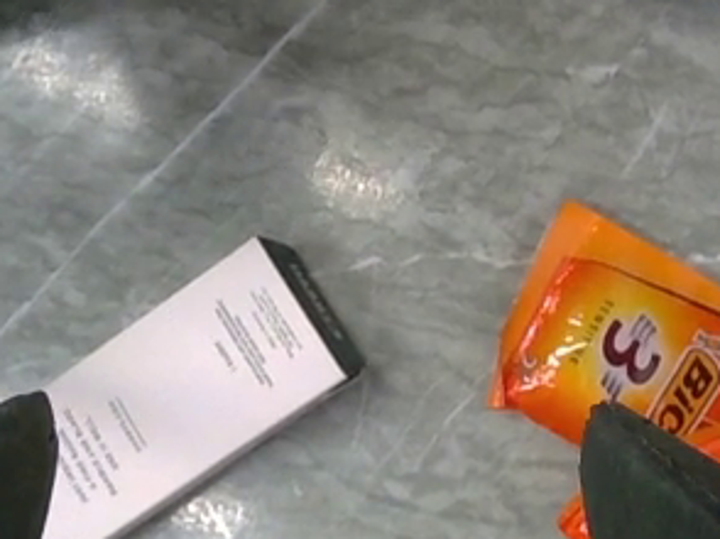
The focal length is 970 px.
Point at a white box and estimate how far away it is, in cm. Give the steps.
Pixel: (187, 390)
Edges: (108, 342), (203, 479)
Span in pixels = √((203 - 108)² + (479 - 342)²) = 167 px
Actual span ≈ 5.7 cm
Depth = focal length · actual span / span in pixels = 970 · 5.7 / 167 = 33.1 cm
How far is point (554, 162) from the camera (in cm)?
33.4
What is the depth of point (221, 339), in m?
0.32
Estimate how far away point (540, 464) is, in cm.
32.9
